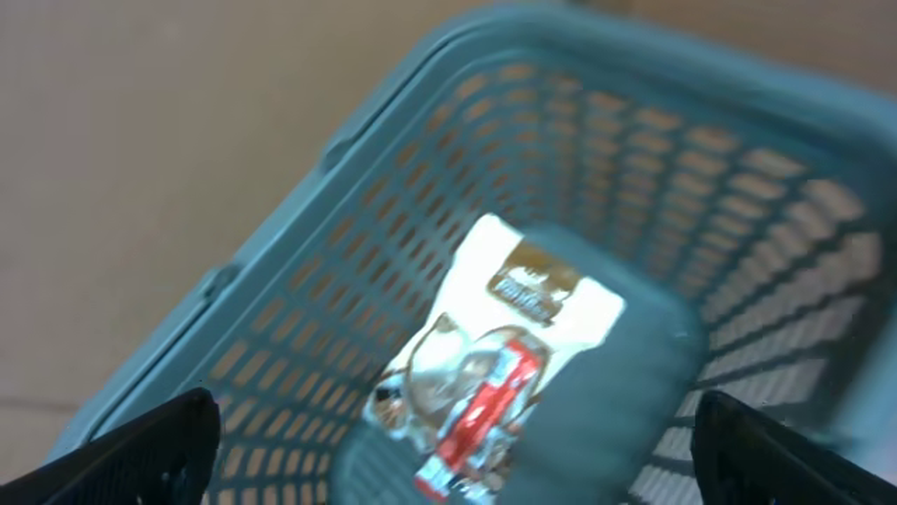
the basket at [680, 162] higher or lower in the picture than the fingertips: Higher
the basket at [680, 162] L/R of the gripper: Right
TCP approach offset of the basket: 0.223m
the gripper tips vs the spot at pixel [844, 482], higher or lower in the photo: Higher
